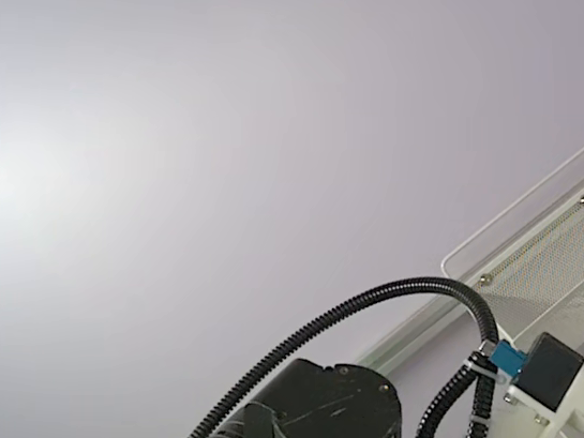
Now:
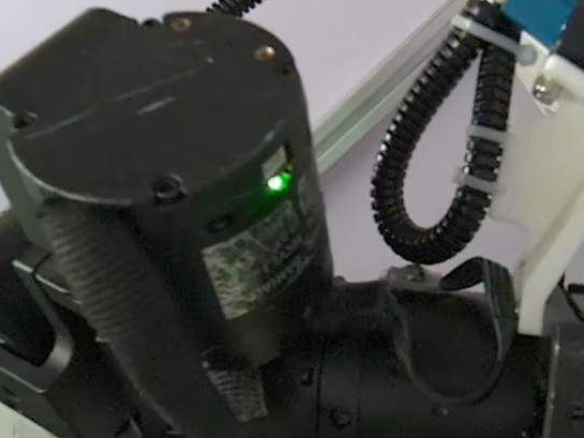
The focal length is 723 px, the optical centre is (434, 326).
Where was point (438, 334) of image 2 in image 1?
out of view
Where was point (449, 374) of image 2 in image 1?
out of view
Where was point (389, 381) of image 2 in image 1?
out of view
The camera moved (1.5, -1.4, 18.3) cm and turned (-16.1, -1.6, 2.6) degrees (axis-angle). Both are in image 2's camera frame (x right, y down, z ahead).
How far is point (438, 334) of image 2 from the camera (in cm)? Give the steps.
Same point in image 1: out of view, so can't triangulate
Estimated depth: about 18.8 cm
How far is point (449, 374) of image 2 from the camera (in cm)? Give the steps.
Same point in image 1: out of view, so can't triangulate
Estimated depth: about 18.5 cm
